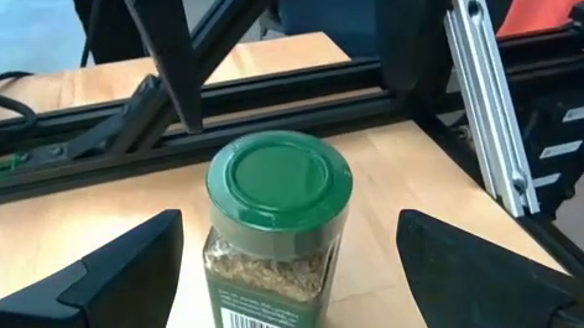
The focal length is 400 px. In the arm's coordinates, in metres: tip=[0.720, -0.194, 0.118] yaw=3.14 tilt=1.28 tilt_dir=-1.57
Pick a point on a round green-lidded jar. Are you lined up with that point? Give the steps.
Round green-lidded jar: pixel (279, 245)
Where the gripper would land if lowered vertically: (288, 244)
Gap right in the image ≈ -0.003 m
Gap up in the image ≈ -0.001 m
Image right, in the arm's axes = (cos(yaw), sin(yaw)) = (cos(3.14), sin(3.14)) = (-1.000, 0.002)
Image up, in the arm's axes = (-sin(yaw), cos(yaw)) = (-0.002, -1.000)
Move = gap right * image right + gap up * image up = -0.003 * (-1.000, 0.002) + (-0.001) * (-0.002, -1.000) = (0.003, 0.001) m
Target = tip + move = (0.720, -0.194) + (0.003, 0.001) = (0.723, -0.193) m
Distance to move = sqrt(0.003^2 + 0.001^2) = 0.003 m
Lined up (within 0.02 m)? 0.003 < 0.02, so yes
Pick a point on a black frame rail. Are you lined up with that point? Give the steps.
Black frame rail: pixel (223, 123)
Where the gripper would land if lowered vertically: (288, 244)
Gap right in the image ≈ -0.034 m
Gap up in the image ≈ 0.179 m
Image right, in the arm's axes = (cos(yaw), sin(yaw)) = (cos(3.14), sin(3.14)) = (-1.000, 0.002)
Image up, in the arm's axes = (-sin(yaw), cos(yaw)) = (-0.002, -1.000)
Move = gap right * image right + gap up * image up = -0.034 * (-1.000, 0.002) + 0.179 * (-0.002, -1.000) = (0.034, -0.179) m
Target = tip + move = (0.720, -0.194) + (0.034, -0.179) = (0.754, -0.373) m
Distance to move = sqrt(0.034^2 + (-0.179)^2) = 0.182 m
Lined up (within 0.02 m)? 0.182 >= 0.02, so no
